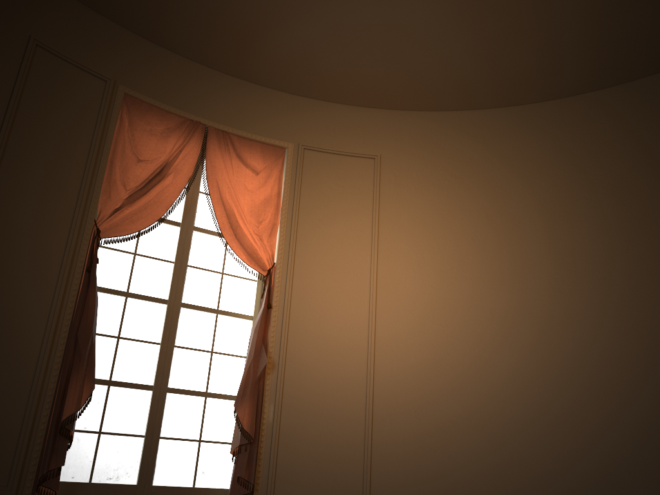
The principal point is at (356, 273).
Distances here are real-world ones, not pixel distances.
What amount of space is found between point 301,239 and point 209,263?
74 centimetres

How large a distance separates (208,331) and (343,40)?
2.42m

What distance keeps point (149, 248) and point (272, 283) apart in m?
0.93

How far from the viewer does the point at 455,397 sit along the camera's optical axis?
417 centimetres

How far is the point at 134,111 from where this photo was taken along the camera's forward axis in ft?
13.8

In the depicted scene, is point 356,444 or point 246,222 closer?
point 356,444

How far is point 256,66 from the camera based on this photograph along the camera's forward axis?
4.64m

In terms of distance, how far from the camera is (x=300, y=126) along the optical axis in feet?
16.0

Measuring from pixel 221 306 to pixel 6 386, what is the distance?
1517mm

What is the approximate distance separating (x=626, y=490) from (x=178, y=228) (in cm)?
361

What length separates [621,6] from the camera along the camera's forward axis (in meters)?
3.94

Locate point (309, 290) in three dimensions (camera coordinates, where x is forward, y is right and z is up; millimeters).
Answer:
(4386, -358, -126)

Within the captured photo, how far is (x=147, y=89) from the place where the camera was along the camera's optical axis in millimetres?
4305

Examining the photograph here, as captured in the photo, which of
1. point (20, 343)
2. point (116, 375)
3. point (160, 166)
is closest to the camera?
point (20, 343)

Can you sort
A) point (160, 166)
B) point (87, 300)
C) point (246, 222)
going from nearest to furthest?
point (87, 300), point (160, 166), point (246, 222)

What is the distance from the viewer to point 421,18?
4.11 metres

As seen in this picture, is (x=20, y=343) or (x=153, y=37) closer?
(x=20, y=343)

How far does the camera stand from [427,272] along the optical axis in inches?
179

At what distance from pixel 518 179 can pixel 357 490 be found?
2.74 m

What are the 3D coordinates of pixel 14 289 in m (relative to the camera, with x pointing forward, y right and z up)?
(3.38, -2.02, -0.09)

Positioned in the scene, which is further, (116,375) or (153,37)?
(153,37)

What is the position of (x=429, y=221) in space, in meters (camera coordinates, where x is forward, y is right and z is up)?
(4.70, 0.60, 0.43)

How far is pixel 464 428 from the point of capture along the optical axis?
13.4 ft
